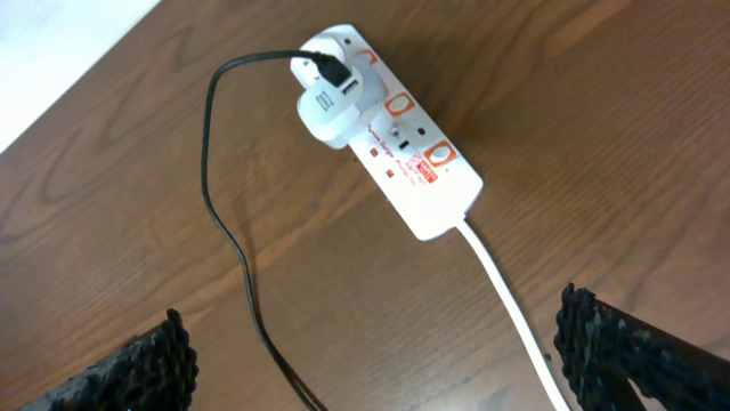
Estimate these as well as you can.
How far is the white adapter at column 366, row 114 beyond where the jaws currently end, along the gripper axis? 21.7 centimeters
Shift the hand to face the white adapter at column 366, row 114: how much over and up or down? right 0.2 centimeters and up 1.5 centimeters
